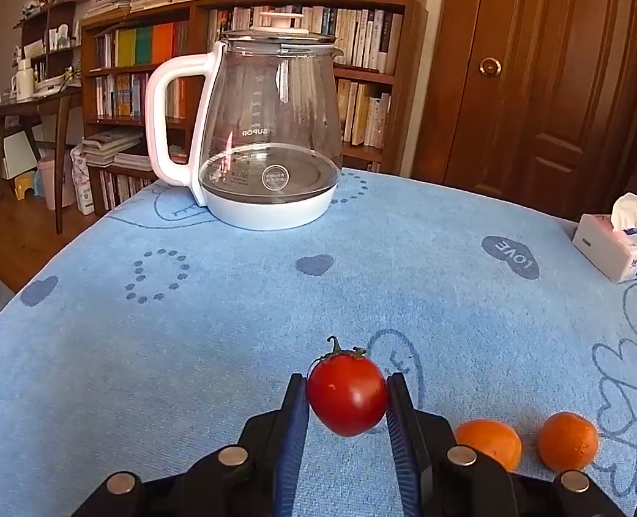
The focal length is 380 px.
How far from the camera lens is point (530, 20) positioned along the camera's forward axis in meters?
0.937

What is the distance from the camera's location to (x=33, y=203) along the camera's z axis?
6.736 feet

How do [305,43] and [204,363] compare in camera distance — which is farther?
[305,43]

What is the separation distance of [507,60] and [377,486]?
1338mm

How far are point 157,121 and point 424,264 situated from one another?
0.935ft

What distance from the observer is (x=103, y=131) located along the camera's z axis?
1.712 meters

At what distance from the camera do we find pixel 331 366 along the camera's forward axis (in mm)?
112

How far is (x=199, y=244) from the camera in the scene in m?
0.325

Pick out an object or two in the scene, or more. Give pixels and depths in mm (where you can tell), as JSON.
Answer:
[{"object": "glass kettle", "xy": [265, 130]}, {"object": "blue cloth", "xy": [167, 374], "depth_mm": 207}, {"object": "red tomato", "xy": [348, 396], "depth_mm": 106}]

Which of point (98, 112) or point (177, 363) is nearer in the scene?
point (177, 363)

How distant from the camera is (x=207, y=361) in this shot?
22.1 cm

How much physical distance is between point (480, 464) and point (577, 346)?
256 millimetres

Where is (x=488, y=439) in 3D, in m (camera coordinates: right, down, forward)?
(0.084, 0.089, 0.157)

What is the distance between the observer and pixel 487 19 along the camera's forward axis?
1.001m

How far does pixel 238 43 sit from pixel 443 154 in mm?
1162

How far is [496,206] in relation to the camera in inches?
18.12

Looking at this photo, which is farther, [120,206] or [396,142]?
[396,142]

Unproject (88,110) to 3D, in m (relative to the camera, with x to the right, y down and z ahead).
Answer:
(-1.222, -0.797, 1.613)
